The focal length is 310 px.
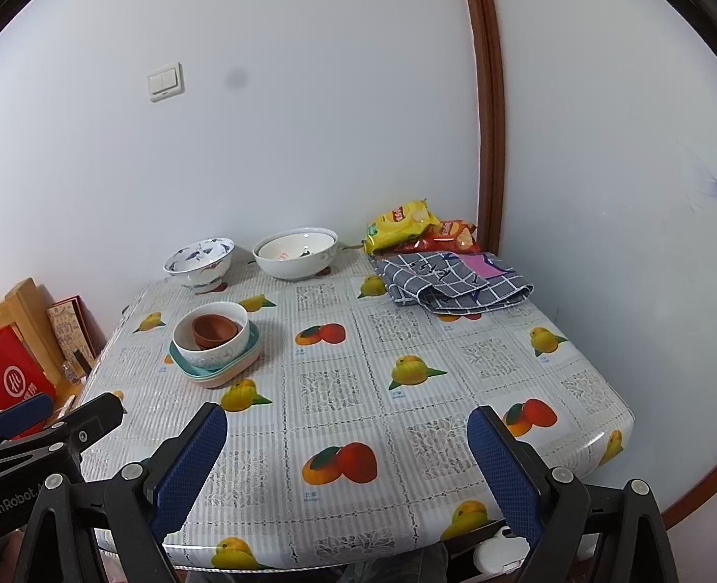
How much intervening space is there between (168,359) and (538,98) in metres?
0.934

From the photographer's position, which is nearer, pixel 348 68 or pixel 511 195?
pixel 348 68

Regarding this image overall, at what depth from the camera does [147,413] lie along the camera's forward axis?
364mm

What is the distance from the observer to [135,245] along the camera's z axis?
0.696 metres

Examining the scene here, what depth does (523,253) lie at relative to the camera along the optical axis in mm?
739

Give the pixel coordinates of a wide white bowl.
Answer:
(296,253)

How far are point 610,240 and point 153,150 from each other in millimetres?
1015

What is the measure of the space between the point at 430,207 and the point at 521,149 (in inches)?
11.94

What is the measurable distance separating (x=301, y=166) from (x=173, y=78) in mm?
408

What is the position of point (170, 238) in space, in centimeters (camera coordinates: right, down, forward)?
(-49.4, -15.2, 71.6)

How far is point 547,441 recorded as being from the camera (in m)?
0.300

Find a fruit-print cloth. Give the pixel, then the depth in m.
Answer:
(342, 391), 0.401 m

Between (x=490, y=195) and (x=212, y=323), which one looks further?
(x=490, y=195)

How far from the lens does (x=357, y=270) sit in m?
0.700

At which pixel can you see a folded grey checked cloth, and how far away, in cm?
(453, 282), 58.1 cm

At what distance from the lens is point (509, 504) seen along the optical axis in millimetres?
72

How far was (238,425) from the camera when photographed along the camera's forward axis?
13.89 inches

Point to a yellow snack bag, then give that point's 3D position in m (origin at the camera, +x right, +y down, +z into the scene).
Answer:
(400, 224), at (0.096, -0.154, 0.703)

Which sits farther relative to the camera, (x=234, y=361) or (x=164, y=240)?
(x=164, y=240)

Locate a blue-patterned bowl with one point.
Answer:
[199, 260]

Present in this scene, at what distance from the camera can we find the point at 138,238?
691mm

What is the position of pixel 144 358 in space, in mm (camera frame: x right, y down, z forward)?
(-395, 115, 472)
